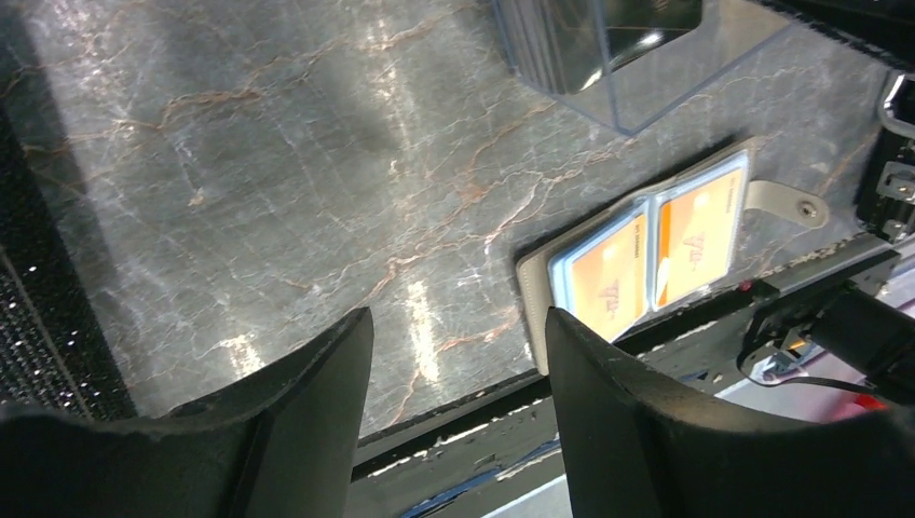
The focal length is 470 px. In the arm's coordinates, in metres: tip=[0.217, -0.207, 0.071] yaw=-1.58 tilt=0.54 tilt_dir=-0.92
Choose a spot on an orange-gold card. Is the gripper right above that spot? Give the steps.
Orange-gold card: at (700, 216)
Going straight down, the gripper lands at: (394, 230)
Error right in the image ≈ 0.177 m
Error up in the image ≈ -0.025 m (as if seen from straight overhead; perspective puts the point's pixel above the landing spot)
Image right, in the arm's axes = (cos(yaw), sin(yaw)) = (cos(-1.58), sin(-1.58)) = (-0.009, -1.000)
Image up, in the arm's axes = (-sin(yaw), cos(yaw)) = (1.000, -0.009)
Move = error right × image right + error up × image up = 0.177 × (-0.009, -1.000) + (-0.025) × (1.000, -0.009) = (-0.027, -0.177) m
Target = tip + move = (0.217, -0.207) + (-0.027, -0.177) = (0.190, -0.384) m
Distance to move = √((-0.027)² + (-0.177)²) = 0.179 m
Lined up (within 0.02 m)? 0.179 ≥ 0.02, so no
